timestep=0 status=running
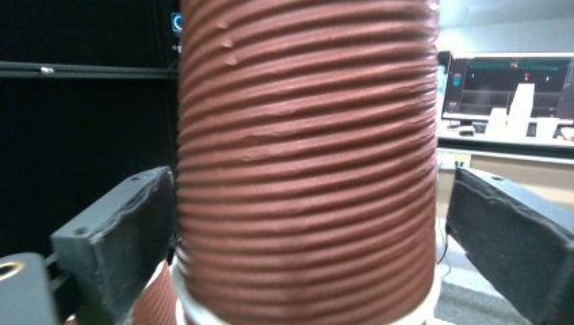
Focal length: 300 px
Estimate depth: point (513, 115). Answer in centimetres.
135 cm
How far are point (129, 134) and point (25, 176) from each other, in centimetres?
36 cm
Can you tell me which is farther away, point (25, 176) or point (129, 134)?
point (129, 134)
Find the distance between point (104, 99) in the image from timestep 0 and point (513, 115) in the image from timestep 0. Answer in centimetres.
172 cm
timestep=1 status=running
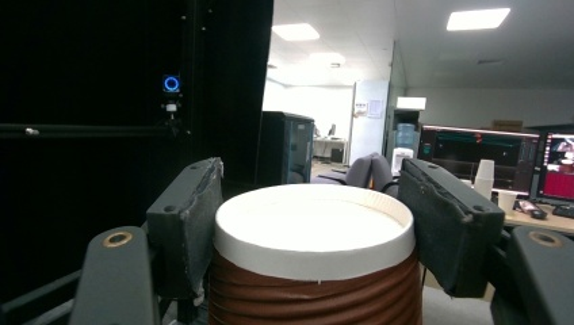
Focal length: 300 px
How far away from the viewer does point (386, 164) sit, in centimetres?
358 cm
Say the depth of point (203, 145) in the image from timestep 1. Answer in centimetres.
140 cm
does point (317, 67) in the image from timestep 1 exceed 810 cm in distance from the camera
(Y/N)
N
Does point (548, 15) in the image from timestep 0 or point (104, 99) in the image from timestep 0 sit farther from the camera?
point (548, 15) in the image from timestep 0
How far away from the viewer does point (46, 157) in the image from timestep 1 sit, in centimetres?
92 cm
